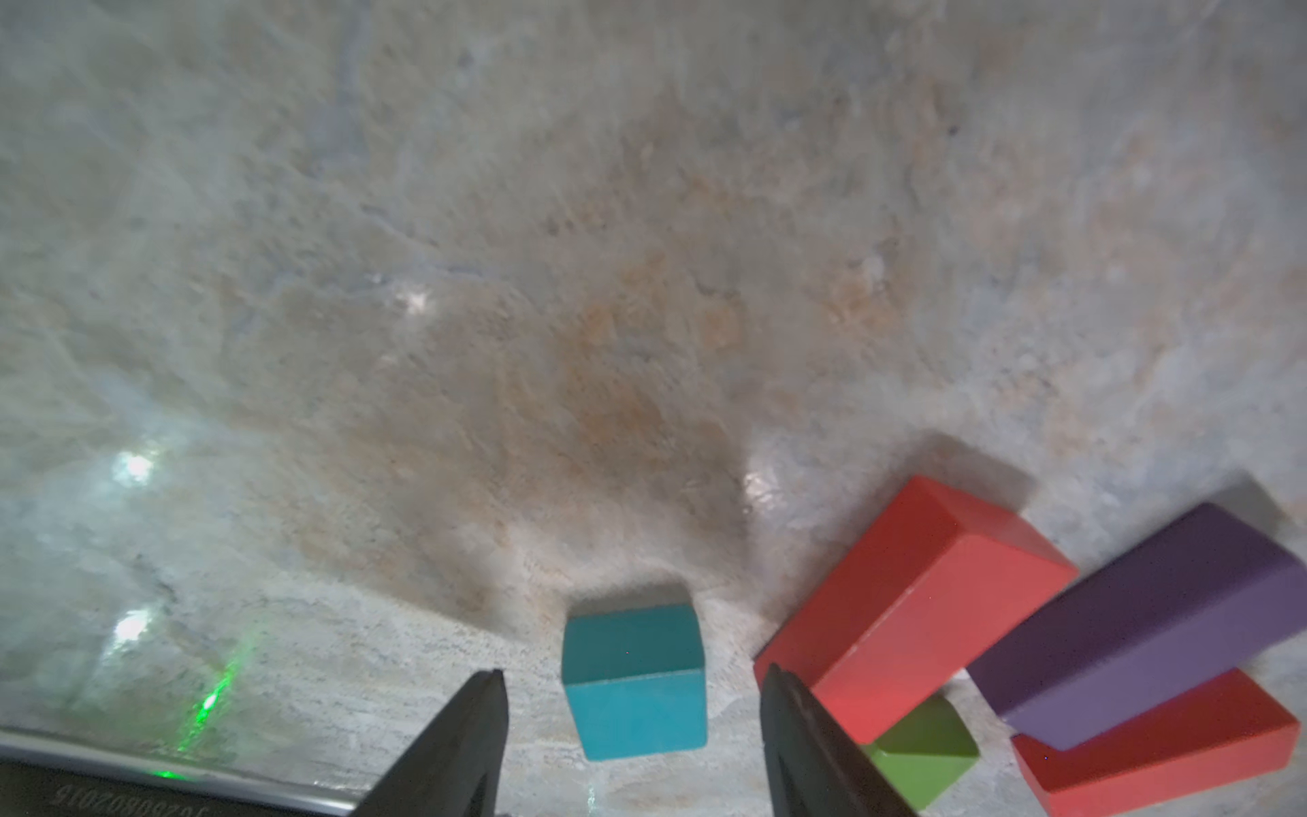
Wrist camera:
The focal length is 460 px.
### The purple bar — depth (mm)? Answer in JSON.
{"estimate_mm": 91}

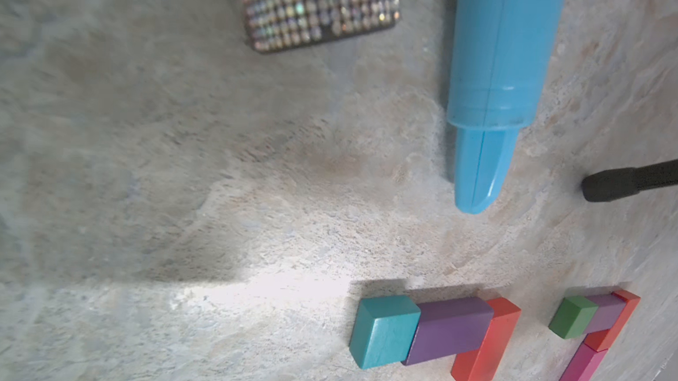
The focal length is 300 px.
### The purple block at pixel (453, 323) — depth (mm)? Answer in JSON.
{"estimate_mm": 164}

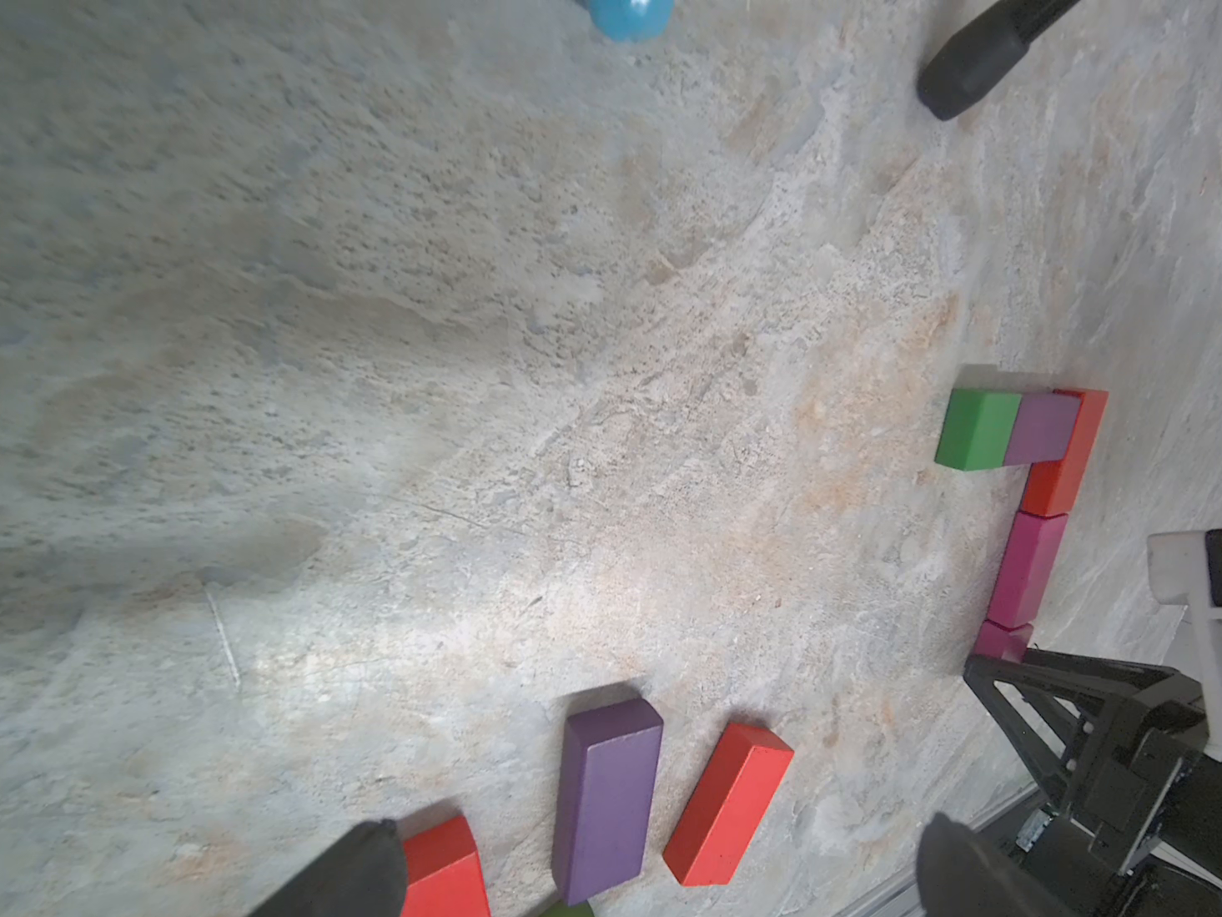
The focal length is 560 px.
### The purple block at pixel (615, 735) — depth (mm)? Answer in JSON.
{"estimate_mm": 171}

